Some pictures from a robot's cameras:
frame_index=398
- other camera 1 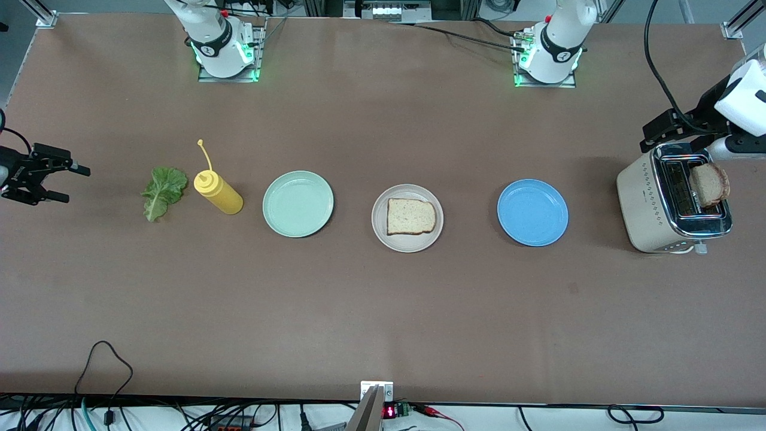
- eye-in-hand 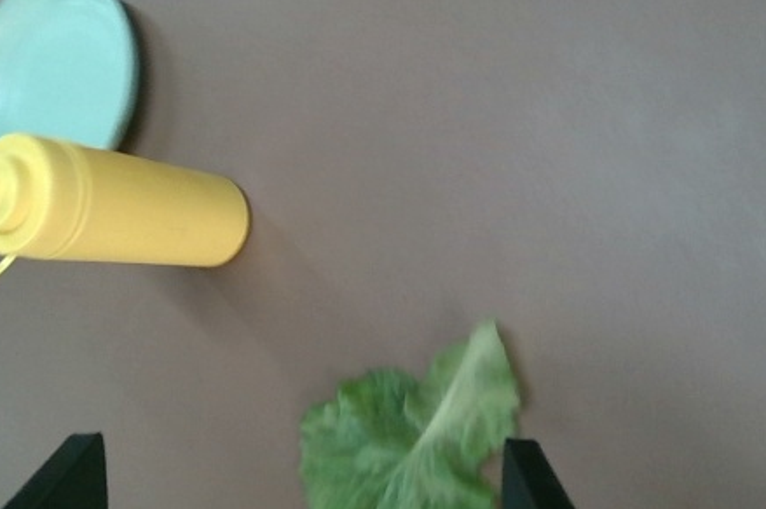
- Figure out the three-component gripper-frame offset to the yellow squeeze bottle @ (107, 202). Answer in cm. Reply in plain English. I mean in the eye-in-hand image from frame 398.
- The move is 11.6 cm to the left, 4.1 cm up and 19.4 cm forward.
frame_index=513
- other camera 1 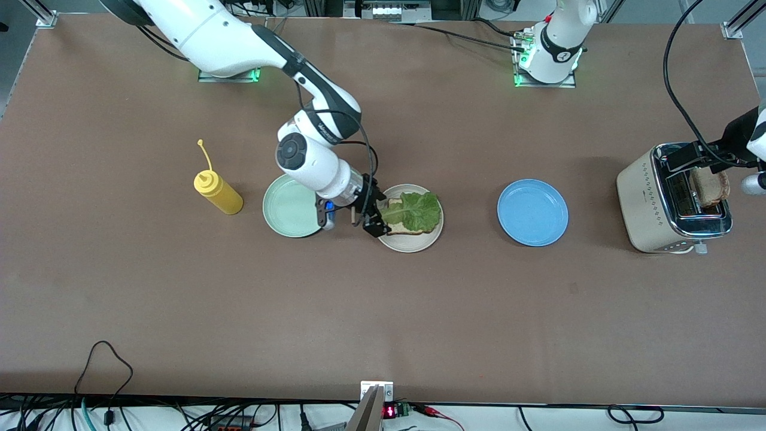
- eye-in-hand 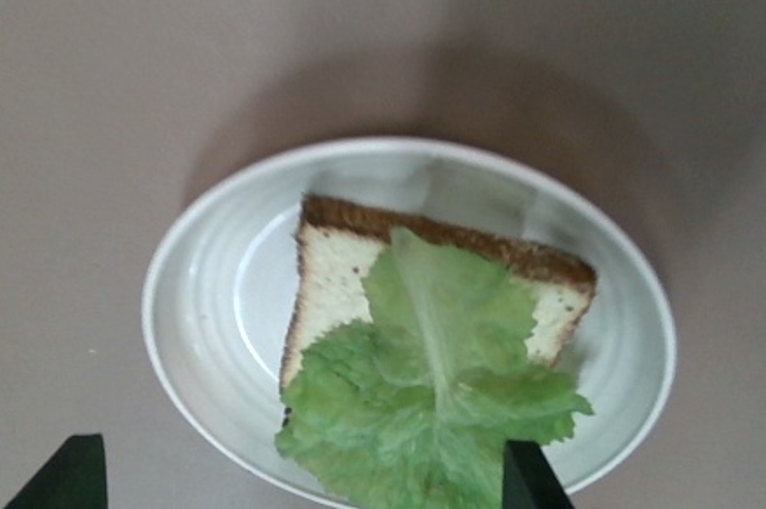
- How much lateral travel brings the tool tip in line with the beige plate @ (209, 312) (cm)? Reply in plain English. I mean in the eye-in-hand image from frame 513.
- Something like 4.6 cm to the left.
